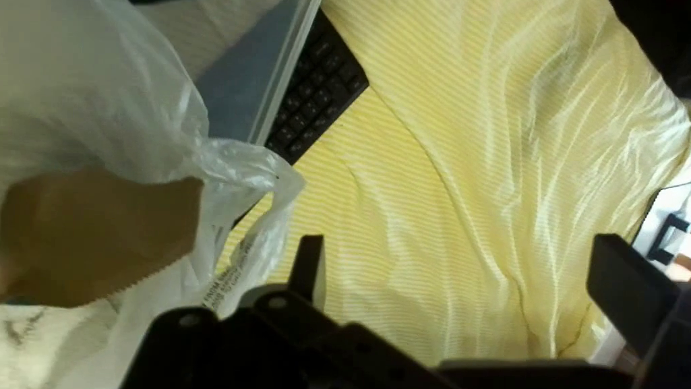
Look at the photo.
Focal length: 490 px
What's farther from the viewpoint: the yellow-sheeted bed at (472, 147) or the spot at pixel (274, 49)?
The yellow-sheeted bed at (472, 147).
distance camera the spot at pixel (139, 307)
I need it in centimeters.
23.6 cm.
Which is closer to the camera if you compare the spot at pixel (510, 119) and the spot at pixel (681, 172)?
The spot at pixel (510, 119).
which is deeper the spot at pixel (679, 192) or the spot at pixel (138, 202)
The spot at pixel (679, 192).
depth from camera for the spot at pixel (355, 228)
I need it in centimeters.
64.0 cm.
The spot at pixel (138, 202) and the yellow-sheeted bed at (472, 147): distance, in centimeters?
57.1 cm.
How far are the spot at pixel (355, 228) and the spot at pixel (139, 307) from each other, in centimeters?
41.8 cm.
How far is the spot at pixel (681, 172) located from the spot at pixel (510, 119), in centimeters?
61.9 cm.
